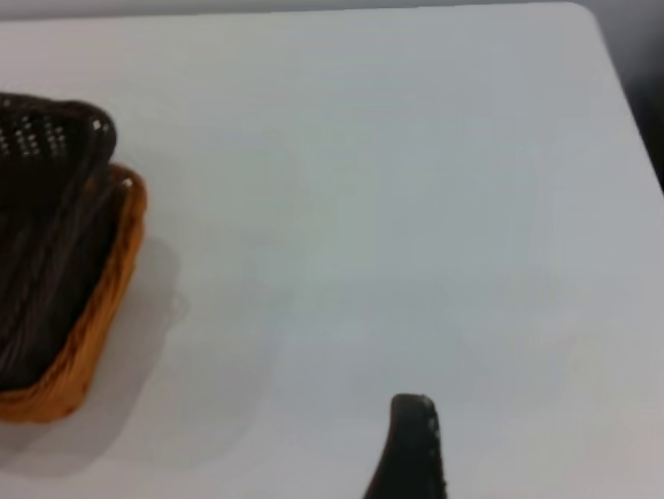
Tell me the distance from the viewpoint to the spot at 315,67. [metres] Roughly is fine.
~0.65 m
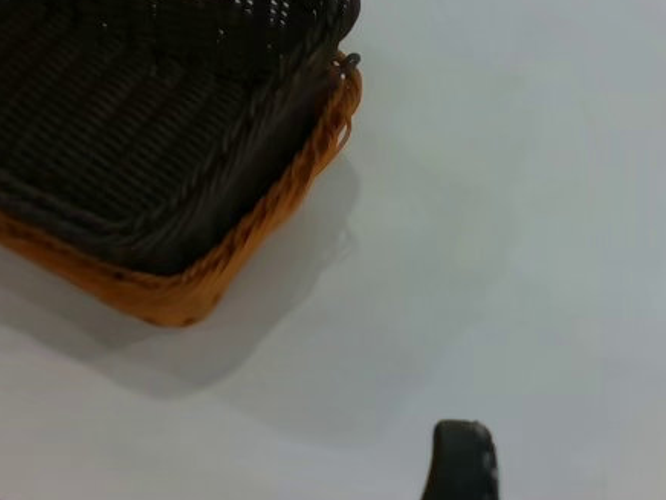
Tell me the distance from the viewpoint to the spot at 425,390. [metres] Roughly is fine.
~0.50 m
